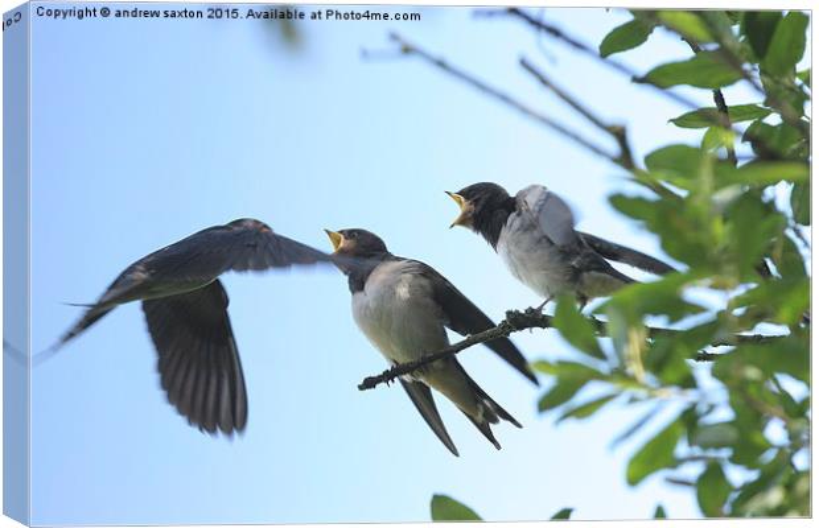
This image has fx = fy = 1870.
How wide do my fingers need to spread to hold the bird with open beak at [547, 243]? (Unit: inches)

That'd be about 2 in.

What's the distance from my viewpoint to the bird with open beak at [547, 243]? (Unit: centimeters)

Looks like 126 cm.

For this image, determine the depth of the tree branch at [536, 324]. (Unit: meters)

Roughly 1.11 m.

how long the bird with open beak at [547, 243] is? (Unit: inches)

Probably 6 in.

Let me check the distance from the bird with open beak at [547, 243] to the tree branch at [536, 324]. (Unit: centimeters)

About 16 cm.

